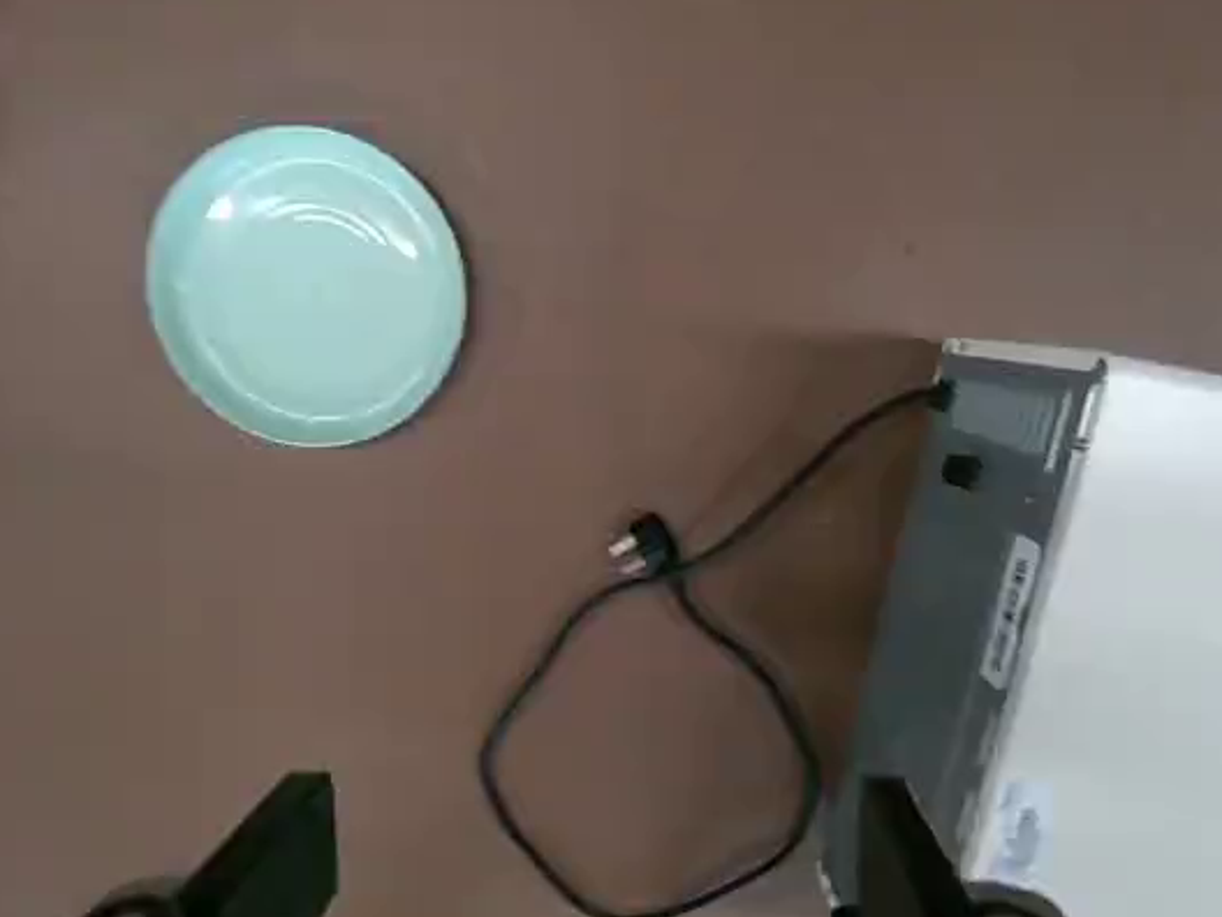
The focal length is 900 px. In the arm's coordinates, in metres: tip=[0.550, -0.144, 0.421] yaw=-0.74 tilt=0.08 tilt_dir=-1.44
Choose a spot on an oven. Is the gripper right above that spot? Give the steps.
Oven: pixel (1165, 626)
Going straight down, the gripper lands at: (607, 460)
Error right in the image ≈ 0.242 m
Error up in the image ≈ -0.047 m
Image right, in the arm's axes = (cos(yaw), sin(yaw)) = (cos(-0.74), sin(-0.74)) = (0.738, -0.674)
Image up, in the arm's axes = (-sin(yaw), cos(yaw)) = (0.674, 0.738)
Move = error right · image right + error up · image up = 0.242 · (0.738, -0.674) + (-0.047) · (0.674, 0.738) = (0.147, -0.198) m
New position = tip + move = (0.550, -0.144) + (0.147, -0.198) = (0.697, -0.342) m
Distance to move = √(0.147² + (-0.198)²) = 0.247 m
Lined up (within 0.02 m)? 0.247 ≥ 0.02, so no
